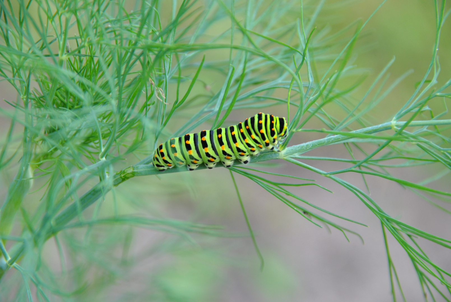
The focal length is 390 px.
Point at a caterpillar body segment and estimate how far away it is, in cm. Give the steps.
Pixel: (222, 144)
Edges: (153, 160), (286, 129)
Span in pixels = √((286 - 153)² + (160 - 129)²) = 137 px
Physical span ≈ 3.8 cm
Distance from the camera = focal length · physical span / span in pixels = 390 · 3.8 / 137 = 10.8 cm
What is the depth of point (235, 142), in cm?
10.6
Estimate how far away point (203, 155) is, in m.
0.11
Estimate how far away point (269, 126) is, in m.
0.10
